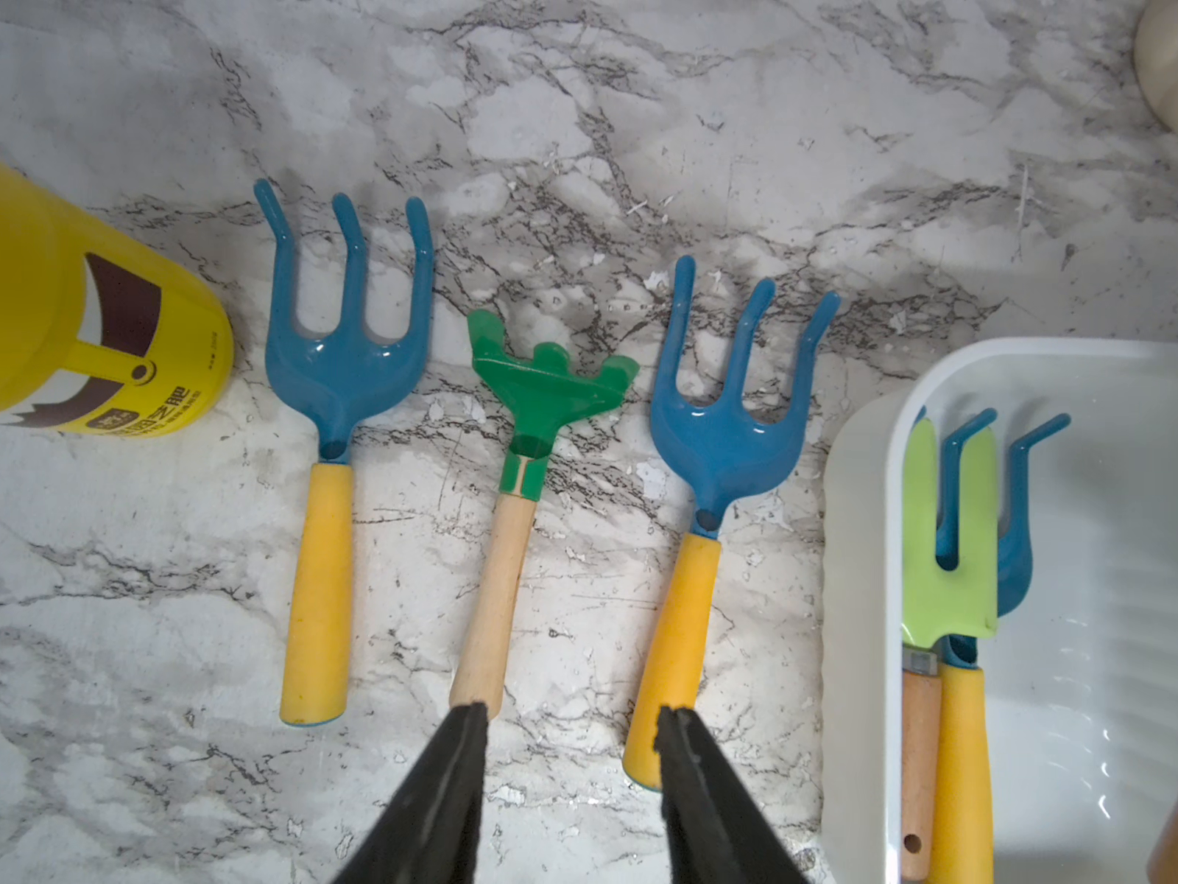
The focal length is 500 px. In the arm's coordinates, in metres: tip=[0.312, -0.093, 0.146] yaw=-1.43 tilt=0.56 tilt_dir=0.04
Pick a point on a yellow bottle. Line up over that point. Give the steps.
Yellow bottle: at (26, 320)
Going straight down, the gripper lands at: (549, 590)
Offset right in the picture ≈ -0.146 m
Offset up in the picture ≈ 0.086 m
Picture right, in the arm's axes = (cos(yaw), sin(yaw)) = (cos(-1.43), sin(-1.43)) = (0.140, -0.990)
Picture up, in the arm's axes = (-sin(yaw), cos(yaw)) = (0.990, 0.140)
Move = offset right × picture right + offset up × picture up = -0.146 × (0.140, -0.990) + 0.086 × (0.990, 0.140) = (0.065, 0.157) m
Target = tip + move = (0.312, -0.093) + (0.065, 0.157) = (0.377, 0.064) m
Distance to move = √(0.065² + 0.157²) = 0.170 m
Lined up before moving (within 0.02 m)? 0.170 ≥ 0.02, so no
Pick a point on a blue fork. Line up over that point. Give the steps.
Blue fork: at (339, 379)
Going straight down, the gripper lands at: (549, 590)
Offset right in the picture ≈ -0.095 m
Offset up in the picture ≈ 0.090 m
Picture right, in the arm's axes = (cos(yaw), sin(yaw)) = (cos(-1.43), sin(-1.43)) = (0.140, -0.990)
Picture up, in the arm's axes = (-sin(yaw), cos(yaw)) = (0.990, 0.140)
Move = offset right × picture right + offset up × picture up = -0.095 × (0.140, -0.990) + 0.090 × (0.990, 0.140) = (0.076, 0.107) m
Target = tip + move = (0.312, -0.093) + (0.076, 0.107) = (0.388, 0.014) m
Distance to move = √(0.076² + 0.107²) = 0.131 m
Lined up before moving (within 0.02 m)? 0.131 ≥ 0.02, so no
